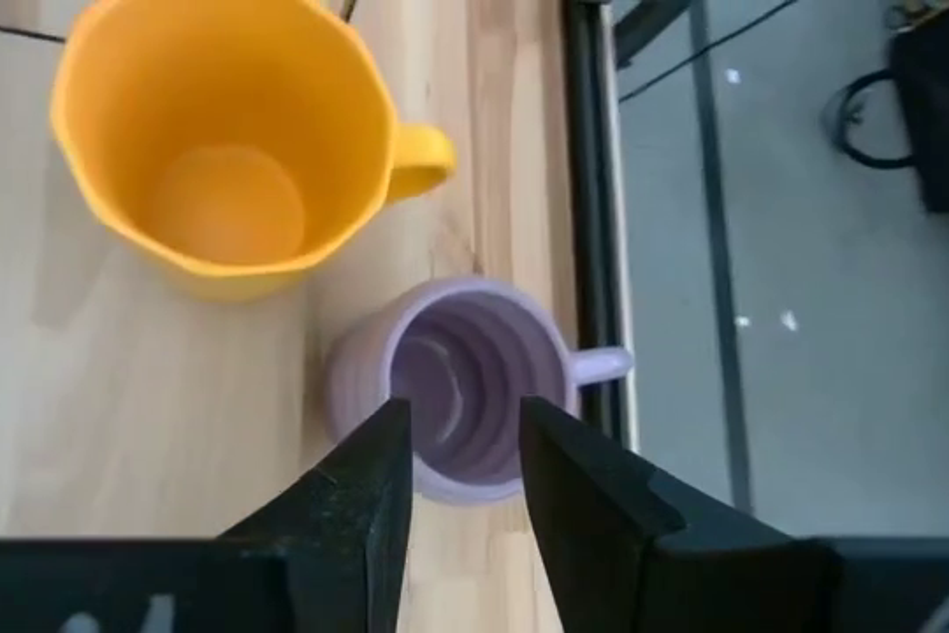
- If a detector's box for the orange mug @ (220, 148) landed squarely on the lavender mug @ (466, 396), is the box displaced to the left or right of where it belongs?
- Right.
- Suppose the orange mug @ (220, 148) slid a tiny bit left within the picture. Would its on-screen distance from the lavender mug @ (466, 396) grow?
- Yes.
